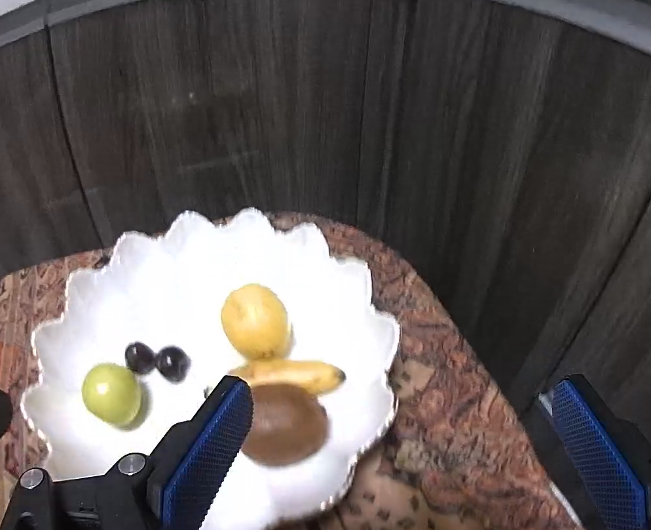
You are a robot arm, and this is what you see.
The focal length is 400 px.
Find the depth of pixel (x=407, y=521).
22.3 cm
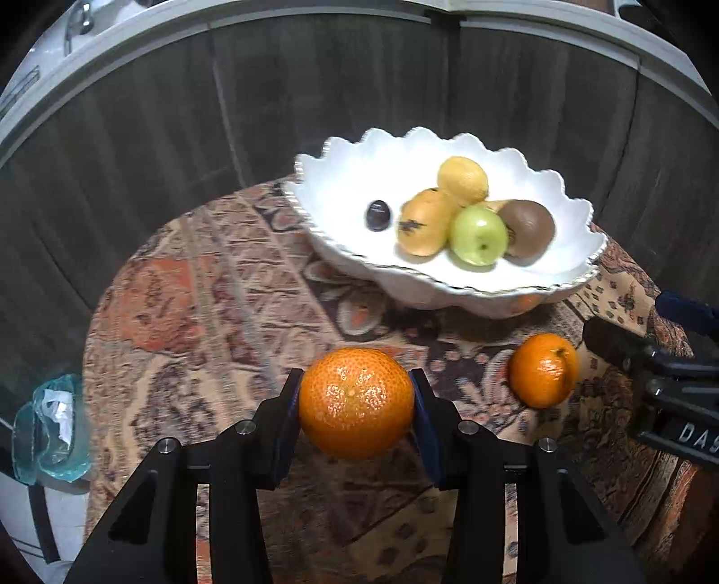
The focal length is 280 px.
Find the depth of pixel (x=224, y=174).
38.1 cm
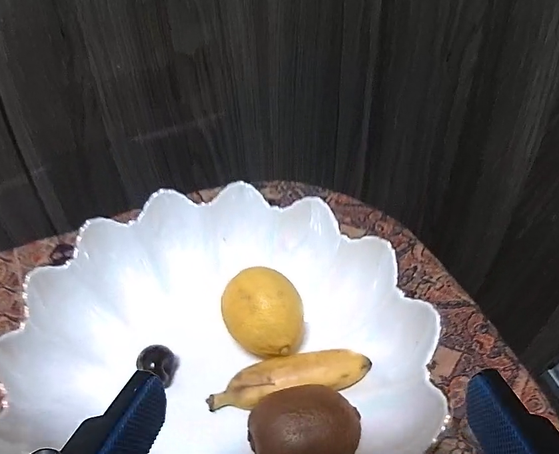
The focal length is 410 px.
Find the depth of pixel (x=553, y=202).
27.9 cm
